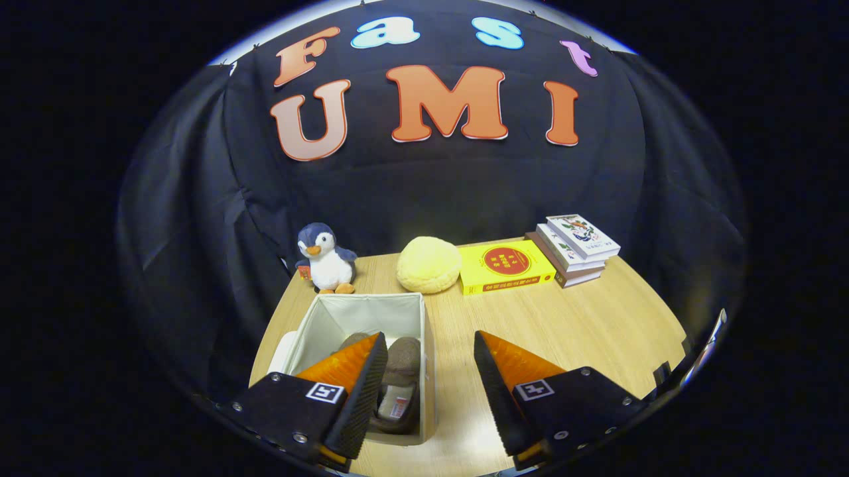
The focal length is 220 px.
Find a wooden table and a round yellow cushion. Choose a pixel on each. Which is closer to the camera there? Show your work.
Wooden table: pixel (564, 331), depth ≈ 38.5 cm
Round yellow cushion: pixel (428, 264), depth ≈ 48.2 cm
Compare the depths: 38.5 < 48.2
Closer: wooden table
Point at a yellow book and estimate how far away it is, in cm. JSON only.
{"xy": [504, 266], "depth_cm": 55.4}
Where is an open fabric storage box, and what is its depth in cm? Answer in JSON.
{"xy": [411, 311], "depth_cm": 34.9}
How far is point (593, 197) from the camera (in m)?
0.720
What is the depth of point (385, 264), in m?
0.681
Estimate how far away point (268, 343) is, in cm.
39.1
